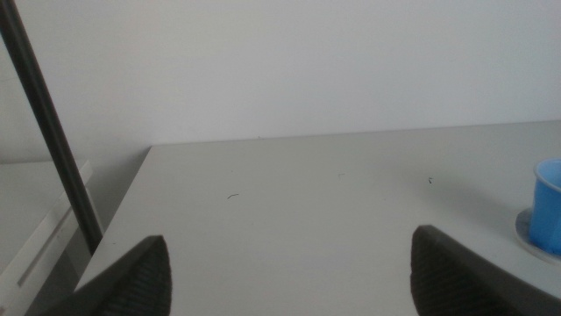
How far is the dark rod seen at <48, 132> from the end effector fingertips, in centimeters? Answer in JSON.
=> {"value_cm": 34.7}
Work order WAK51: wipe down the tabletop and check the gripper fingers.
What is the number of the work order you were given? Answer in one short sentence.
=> The work order number is WAK51.
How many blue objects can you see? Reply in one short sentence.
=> I can see one blue object.
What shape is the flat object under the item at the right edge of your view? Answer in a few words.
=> Round, like a disc.
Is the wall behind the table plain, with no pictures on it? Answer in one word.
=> Yes
